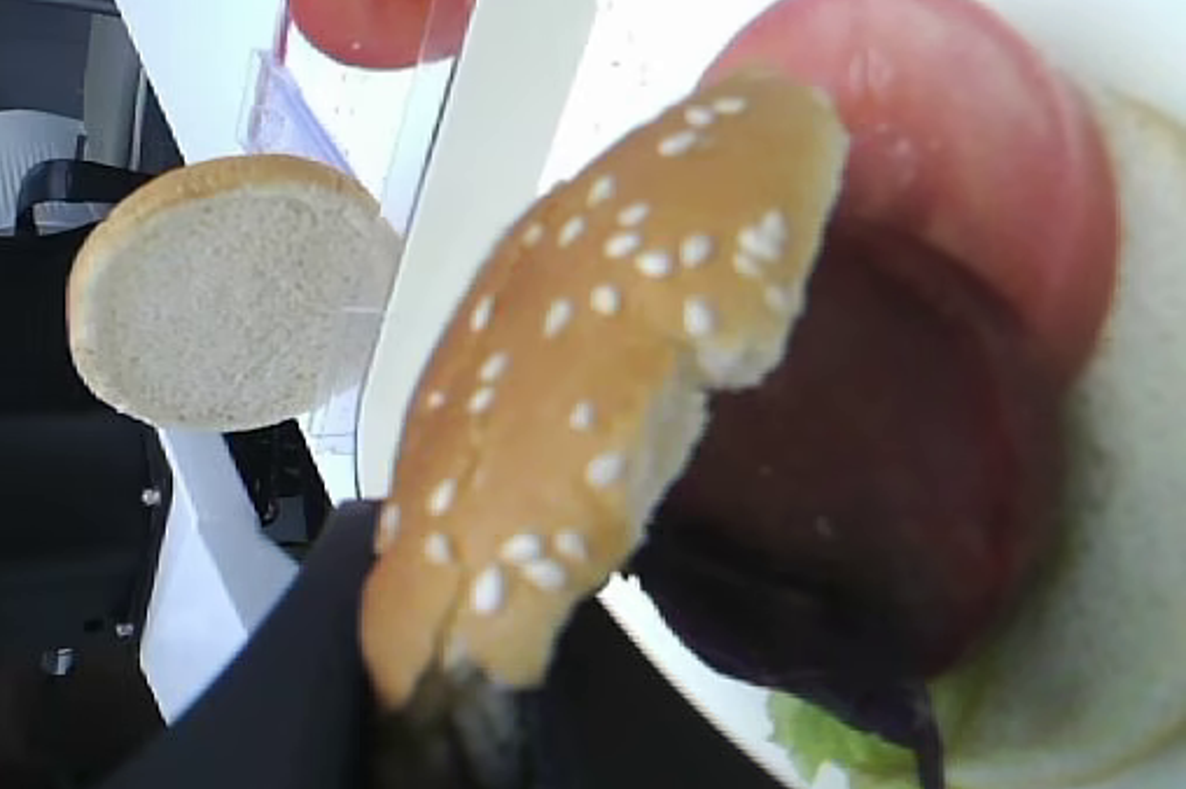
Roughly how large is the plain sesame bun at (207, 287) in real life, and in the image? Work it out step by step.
Real span ≈ 7.2 cm
Opposite edges: (72, 273), (379, 306)
Span in pixels = √((379 - 72)² + (306 - 273)²) = 309 px
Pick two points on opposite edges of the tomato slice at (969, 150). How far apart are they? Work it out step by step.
Real span ≈ 5.3 cm
Opposite edges: (774, 5), (1116, 260)
Span in pixels = √((1116 - 774)² + (260 - 5)²) = 427 px
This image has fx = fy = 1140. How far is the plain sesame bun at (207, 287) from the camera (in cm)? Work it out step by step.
Depth = focal length · real span / span in pixels = 1140 · 7.2 / 309 = 26.6 cm
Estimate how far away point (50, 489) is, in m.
0.430
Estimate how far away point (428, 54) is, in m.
0.243
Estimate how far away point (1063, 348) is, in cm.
12.3
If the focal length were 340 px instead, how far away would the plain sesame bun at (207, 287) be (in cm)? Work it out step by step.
Depth = focal length · real span / span in pixels = 340 · 7.2 / 309 = 7.9 cm
